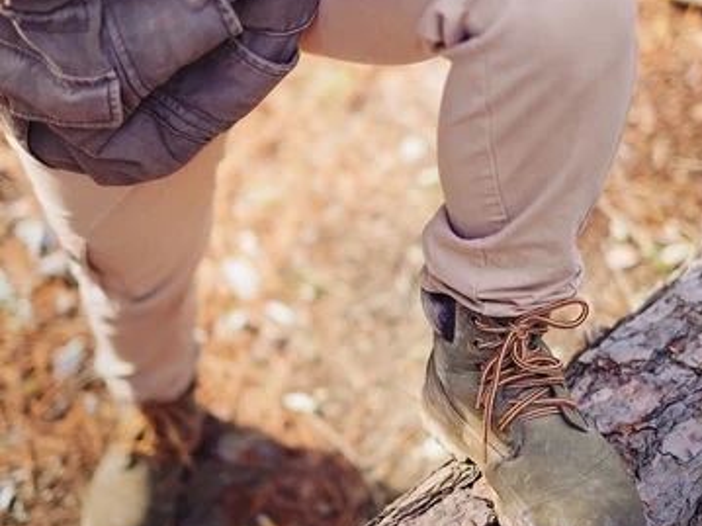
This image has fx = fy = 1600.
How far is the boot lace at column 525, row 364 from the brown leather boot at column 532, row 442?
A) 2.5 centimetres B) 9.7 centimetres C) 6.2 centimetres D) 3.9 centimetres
C
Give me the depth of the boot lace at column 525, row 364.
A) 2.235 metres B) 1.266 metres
B
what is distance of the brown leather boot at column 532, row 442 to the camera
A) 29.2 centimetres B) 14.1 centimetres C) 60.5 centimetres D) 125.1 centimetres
D
